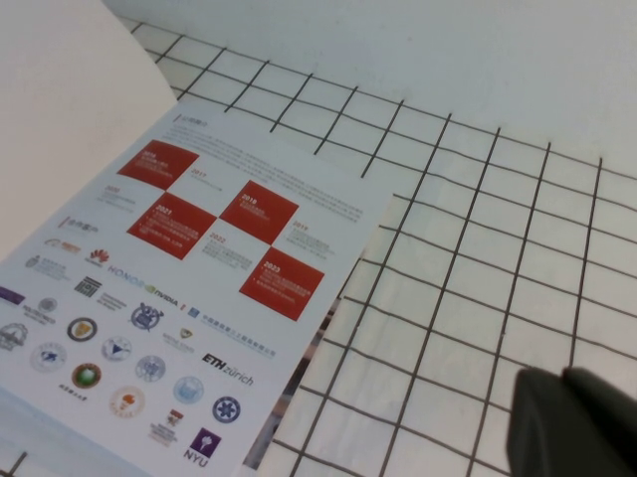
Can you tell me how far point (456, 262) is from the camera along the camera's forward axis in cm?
47.1

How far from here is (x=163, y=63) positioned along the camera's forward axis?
0.593m

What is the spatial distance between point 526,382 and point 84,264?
0.374 metres

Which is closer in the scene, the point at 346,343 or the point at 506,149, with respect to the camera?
the point at 346,343

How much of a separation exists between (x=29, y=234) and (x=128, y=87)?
165mm

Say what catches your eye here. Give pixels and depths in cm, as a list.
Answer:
- page (60, 110): 47.7 cm

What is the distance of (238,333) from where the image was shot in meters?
0.409

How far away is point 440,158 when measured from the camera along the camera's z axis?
0.545 meters

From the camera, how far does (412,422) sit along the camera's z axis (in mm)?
385

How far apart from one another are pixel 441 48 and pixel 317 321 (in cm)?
28.2

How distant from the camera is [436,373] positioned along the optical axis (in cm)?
40.9

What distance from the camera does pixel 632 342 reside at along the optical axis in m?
0.441

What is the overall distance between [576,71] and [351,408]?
0.343 m

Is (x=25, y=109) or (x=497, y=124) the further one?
(x=497, y=124)

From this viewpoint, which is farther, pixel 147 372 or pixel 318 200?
pixel 318 200

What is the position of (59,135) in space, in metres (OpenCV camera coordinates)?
(-0.200, -0.091, 0.474)

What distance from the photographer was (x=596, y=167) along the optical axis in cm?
55.6

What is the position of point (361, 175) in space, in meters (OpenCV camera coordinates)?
(0.039, -0.067, 0.522)
